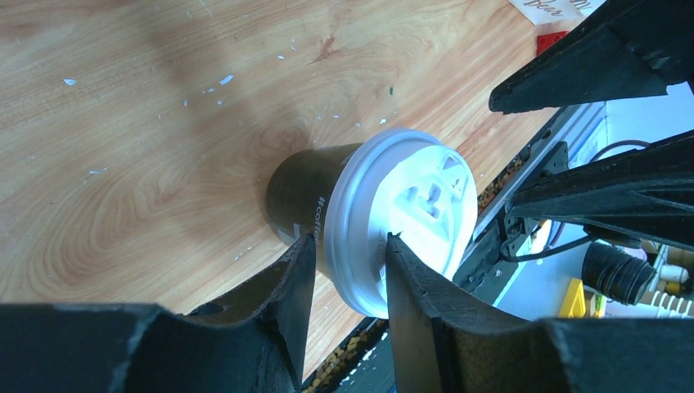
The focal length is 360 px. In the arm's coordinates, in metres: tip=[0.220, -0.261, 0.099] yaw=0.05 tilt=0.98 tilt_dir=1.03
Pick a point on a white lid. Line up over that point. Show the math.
White lid: at (403, 192)
Going straight down, the gripper lands at: (350, 241)
Offset right in the image ~ 0.021 m
Offset up in the image ~ 0.020 m
Image right, in the arm's axes = (cos(yaw), sin(yaw)) = (cos(0.05), sin(0.05)) = (0.999, 0.050)
Image up, in the arm's axes = (-sin(yaw), cos(yaw)) = (-0.050, 0.999)
Move = offset right * image right + offset up * image up = 0.021 * (0.999, 0.050) + 0.020 * (-0.050, 0.999) = (0.020, 0.021) m
Target = tip + move = (0.220, -0.261) + (0.020, 0.021) = (0.240, -0.240) m
Length of the move = sqrt(0.020**2 + 0.021**2) = 0.029 m
Lined up to begin with (within 0.02 m)? 0.029 >= 0.02, so no
